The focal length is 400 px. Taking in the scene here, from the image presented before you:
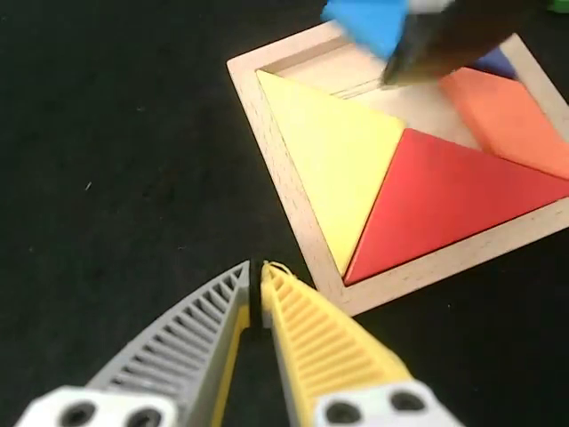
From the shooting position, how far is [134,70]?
0.191m

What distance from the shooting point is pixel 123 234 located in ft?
0.549

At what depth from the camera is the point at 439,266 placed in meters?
0.154

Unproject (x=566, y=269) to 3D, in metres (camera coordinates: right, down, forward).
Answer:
(0.109, 0.023, 0.151)

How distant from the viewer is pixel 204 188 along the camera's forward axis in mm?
171

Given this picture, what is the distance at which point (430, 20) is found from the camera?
9.3cm

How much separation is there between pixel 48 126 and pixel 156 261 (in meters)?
0.084

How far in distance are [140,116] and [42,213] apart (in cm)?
5.9

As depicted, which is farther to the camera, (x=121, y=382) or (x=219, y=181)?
(x=219, y=181)

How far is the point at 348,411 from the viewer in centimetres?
7.3

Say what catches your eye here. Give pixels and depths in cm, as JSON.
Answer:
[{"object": "large red triangle", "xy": [444, 197], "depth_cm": 16.2}, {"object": "large yellow triangle", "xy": [342, 169], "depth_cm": 16.8}]

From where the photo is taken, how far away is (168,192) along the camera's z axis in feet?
0.562

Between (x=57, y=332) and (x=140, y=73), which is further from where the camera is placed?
(x=140, y=73)

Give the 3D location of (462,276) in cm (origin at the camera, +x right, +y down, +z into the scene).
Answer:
(7.1, 2.6, 15.3)

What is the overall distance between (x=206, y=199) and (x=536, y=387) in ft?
0.458

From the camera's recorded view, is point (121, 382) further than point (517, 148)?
No

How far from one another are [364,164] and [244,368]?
93 mm

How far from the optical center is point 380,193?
0.538ft
